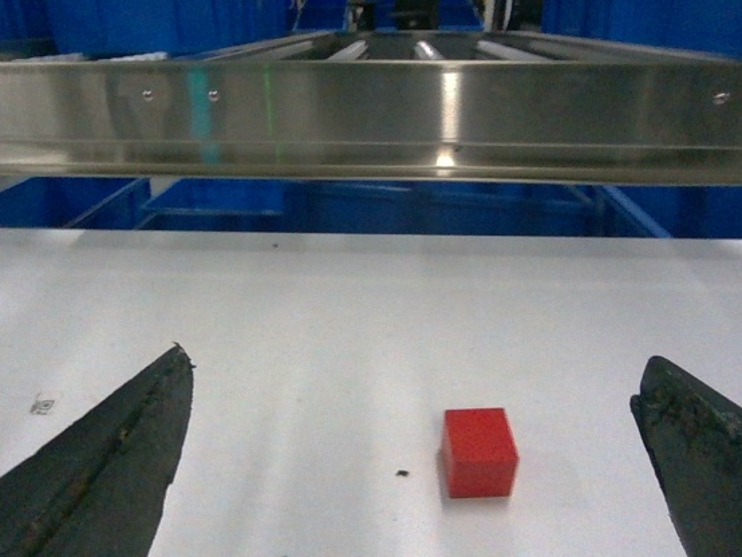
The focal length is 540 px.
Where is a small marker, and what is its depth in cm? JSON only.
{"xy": [42, 405], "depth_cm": 36.5}
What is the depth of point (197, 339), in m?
0.420
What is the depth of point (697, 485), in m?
0.083
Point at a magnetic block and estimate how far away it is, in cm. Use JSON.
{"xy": [478, 451], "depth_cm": 28.8}
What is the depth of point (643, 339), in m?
0.420
